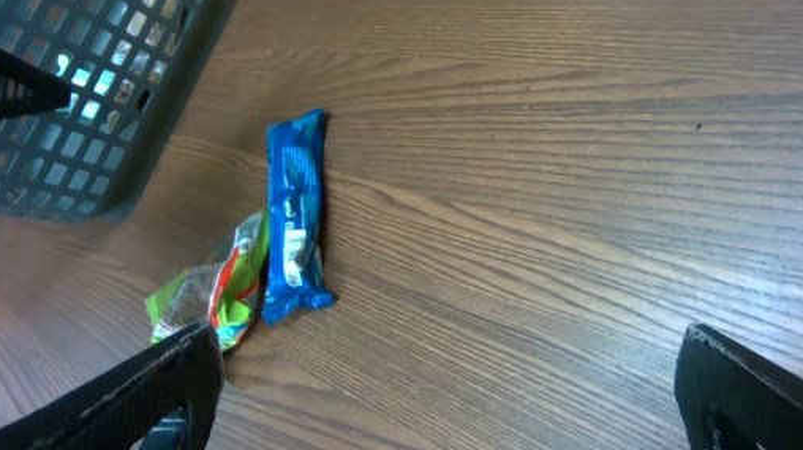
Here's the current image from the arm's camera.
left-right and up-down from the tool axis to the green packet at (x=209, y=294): left: 0.194 m, then down: 0.198 m
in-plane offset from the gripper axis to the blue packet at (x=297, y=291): left: 0.119 m, then down: 0.189 m
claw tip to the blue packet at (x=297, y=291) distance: 0.338 m
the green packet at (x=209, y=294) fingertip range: 0.379 m
